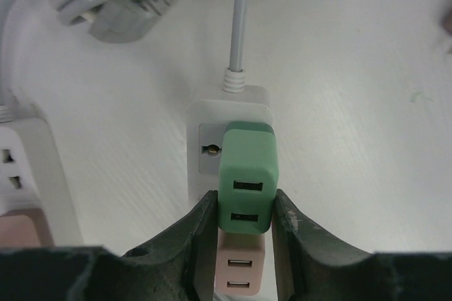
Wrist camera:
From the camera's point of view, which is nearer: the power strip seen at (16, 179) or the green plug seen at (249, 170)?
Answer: green plug
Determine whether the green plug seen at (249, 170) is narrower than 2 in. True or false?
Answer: True.
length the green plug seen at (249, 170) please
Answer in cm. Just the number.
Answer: 5.7
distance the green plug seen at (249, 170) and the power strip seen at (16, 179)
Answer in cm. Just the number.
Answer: 18.5
